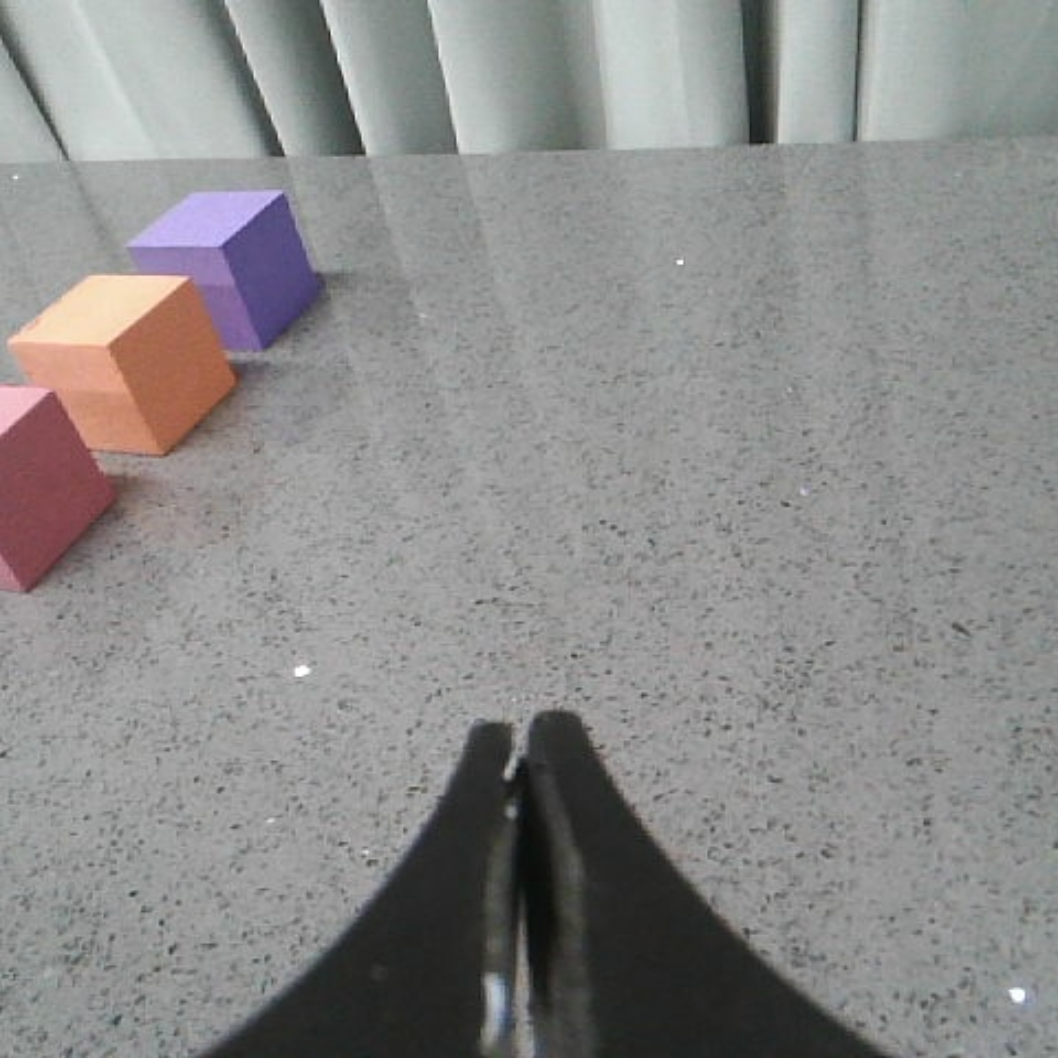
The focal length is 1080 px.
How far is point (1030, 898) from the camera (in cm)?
26.3
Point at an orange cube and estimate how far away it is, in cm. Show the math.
Position in the image: (124, 347)
Endpoints: (75, 286), (190, 428)
Apparent span = √((190 - 75)² + (428 - 286)²) = 183 px
Physical span ≈ 8.6 cm
Depth = focal length × physical span / apparent span = 1080 × 8.6 / 183 = 50.8 cm
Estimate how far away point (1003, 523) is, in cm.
36.0
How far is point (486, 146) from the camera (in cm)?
71.6
